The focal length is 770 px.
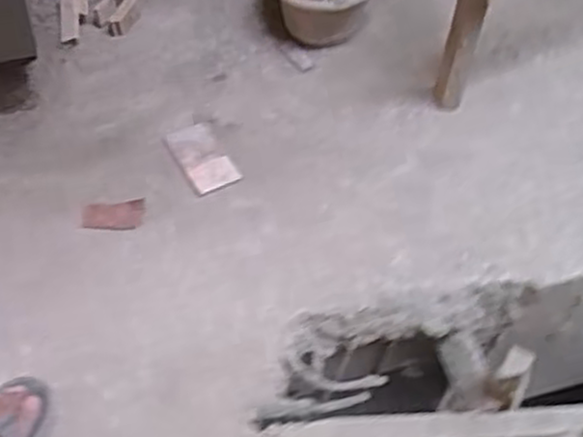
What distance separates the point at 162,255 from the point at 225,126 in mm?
300

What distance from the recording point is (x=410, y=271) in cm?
133.9

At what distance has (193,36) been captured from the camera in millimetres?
1592

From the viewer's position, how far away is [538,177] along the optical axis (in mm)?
1457

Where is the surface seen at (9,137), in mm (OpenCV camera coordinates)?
(-536, -153, 1403)

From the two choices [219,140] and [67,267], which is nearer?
[67,267]

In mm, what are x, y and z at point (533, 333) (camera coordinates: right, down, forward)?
(432, 204, 1470)

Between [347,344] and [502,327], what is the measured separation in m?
0.290

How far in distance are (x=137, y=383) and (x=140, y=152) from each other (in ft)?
1.460

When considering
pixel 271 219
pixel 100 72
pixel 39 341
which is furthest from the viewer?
pixel 100 72

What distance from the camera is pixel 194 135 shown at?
1453 millimetres

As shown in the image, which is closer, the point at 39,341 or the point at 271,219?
the point at 39,341

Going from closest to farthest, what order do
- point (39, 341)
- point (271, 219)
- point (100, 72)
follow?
point (39, 341) < point (271, 219) < point (100, 72)

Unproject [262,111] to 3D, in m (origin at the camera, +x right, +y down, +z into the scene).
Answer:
(-0.059, -0.211, 1.502)

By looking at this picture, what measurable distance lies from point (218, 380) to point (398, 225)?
1.369 ft

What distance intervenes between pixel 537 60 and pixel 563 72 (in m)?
0.057

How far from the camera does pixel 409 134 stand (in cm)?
149.9

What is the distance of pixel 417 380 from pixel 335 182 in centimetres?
43.4

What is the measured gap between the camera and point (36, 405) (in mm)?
1118

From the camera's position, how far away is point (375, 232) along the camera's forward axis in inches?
53.71

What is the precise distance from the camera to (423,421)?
1.289 m

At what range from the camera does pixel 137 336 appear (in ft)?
4.049

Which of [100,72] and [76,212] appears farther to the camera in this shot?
[100,72]
